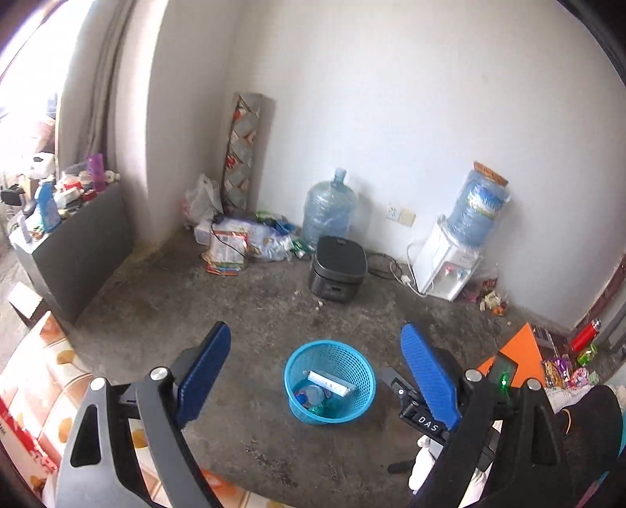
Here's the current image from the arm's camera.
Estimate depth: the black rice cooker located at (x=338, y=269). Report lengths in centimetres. It's about 98.2 cm away.
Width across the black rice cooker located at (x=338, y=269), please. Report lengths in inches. The black rice cooker located at (x=338, y=269): about 9.0 in.
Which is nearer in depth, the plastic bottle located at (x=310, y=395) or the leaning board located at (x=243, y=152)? Pretty sure it's the plastic bottle.
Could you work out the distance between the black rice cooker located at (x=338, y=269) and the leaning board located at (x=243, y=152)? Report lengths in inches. That's roughly 31.8 in.
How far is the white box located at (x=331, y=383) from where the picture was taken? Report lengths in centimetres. About 64.2 cm.
